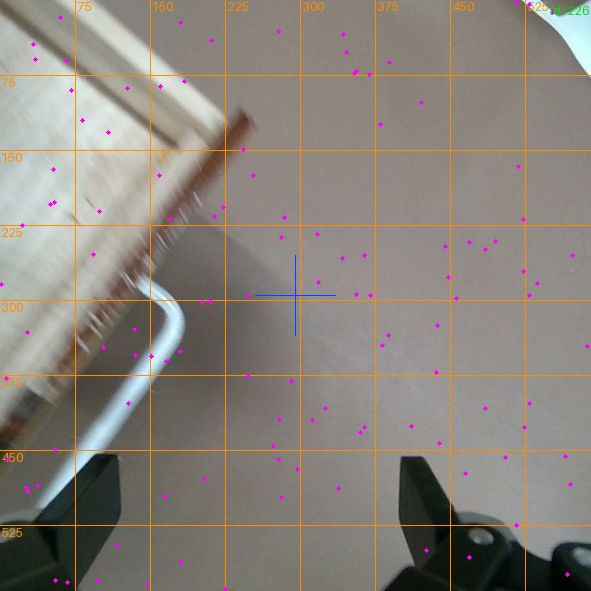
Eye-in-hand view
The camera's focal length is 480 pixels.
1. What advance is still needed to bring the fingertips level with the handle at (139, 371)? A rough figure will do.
20 centimetres
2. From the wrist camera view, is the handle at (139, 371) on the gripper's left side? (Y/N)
Y
